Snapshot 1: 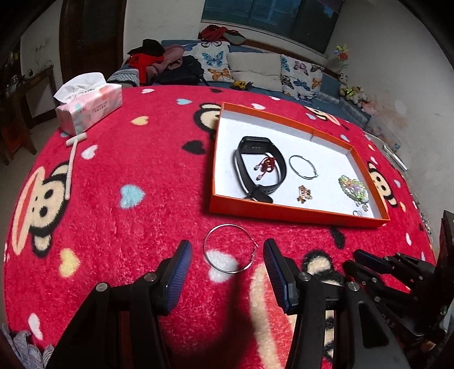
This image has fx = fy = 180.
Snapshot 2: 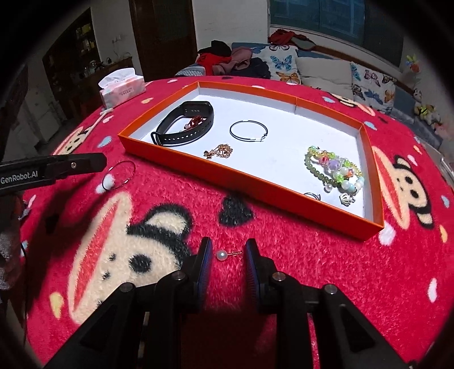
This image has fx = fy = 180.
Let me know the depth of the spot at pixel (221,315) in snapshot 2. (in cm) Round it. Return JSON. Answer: {"estimate_cm": 10}
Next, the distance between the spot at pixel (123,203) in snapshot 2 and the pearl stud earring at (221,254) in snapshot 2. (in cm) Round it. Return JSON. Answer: {"estimate_cm": 11}
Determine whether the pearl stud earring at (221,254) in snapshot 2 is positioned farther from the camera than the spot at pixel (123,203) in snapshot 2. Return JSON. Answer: {"estimate": false}
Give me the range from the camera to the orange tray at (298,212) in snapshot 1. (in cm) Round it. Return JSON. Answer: {"estimate_cm": 17}
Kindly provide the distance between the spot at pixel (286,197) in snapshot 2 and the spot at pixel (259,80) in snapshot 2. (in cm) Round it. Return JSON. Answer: {"estimate_cm": 37}
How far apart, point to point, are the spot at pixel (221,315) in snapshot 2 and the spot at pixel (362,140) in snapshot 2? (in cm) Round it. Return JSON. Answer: {"estimate_cm": 27}
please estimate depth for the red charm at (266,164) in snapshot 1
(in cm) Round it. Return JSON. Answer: {"estimate_cm": 22}
